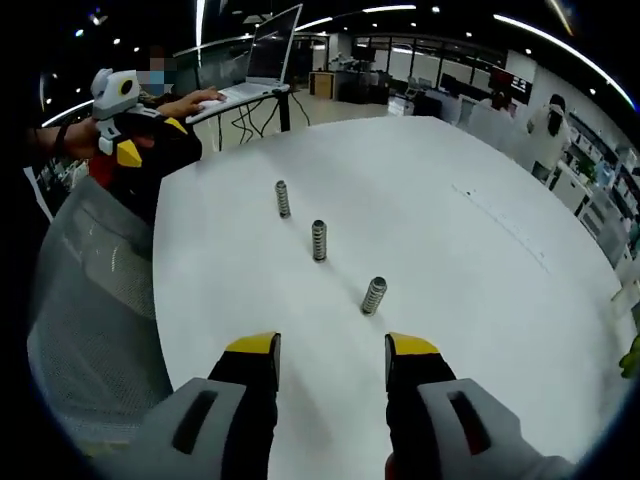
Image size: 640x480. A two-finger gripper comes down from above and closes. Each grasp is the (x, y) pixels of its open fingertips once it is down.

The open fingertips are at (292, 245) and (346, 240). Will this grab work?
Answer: Yes

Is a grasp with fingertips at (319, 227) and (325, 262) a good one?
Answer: Yes

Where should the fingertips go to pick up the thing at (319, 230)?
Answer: [[302, 233], [338, 255]]

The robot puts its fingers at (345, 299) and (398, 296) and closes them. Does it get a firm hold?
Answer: Yes

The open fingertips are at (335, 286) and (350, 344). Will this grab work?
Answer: No

